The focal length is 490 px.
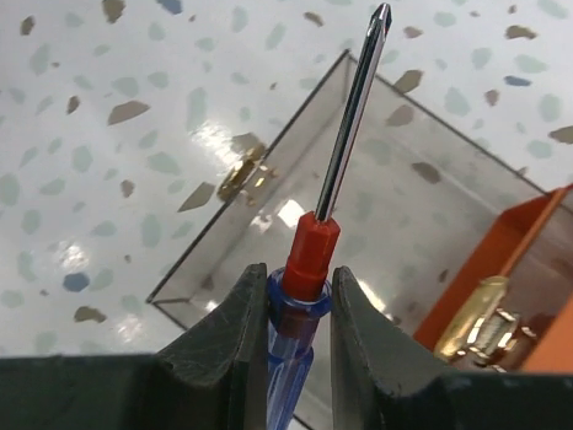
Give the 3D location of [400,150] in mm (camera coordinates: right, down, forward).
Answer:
(72, -41, 303)

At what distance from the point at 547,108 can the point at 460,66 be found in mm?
62

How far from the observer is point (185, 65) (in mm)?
319

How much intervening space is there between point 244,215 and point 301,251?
153mm

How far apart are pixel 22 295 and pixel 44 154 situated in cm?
9.0

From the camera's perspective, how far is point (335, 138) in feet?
1.005

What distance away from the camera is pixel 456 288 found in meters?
0.285

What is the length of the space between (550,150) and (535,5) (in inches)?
3.92

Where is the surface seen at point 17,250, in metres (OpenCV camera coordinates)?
(-0.168, 0.022, 0.307)

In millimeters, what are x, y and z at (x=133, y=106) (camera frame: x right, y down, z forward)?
(-99, -70, 317)

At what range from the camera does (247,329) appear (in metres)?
0.093

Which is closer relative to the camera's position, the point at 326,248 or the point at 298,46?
the point at 326,248

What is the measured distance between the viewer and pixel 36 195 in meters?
0.311

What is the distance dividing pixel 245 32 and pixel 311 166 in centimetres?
10.1

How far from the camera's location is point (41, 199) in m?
0.311

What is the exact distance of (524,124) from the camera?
302 mm

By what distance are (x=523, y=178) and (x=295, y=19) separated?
17.9cm

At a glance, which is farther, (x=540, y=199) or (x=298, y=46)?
(x=298, y=46)

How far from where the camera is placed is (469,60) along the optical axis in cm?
30.9

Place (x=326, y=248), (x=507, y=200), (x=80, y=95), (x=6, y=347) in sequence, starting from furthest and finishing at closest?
(x=80, y=95), (x=6, y=347), (x=507, y=200), (x=326, y=248)

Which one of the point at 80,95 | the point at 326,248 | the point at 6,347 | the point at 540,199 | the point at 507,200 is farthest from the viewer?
the point at 80,95

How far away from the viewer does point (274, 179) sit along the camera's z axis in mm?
304
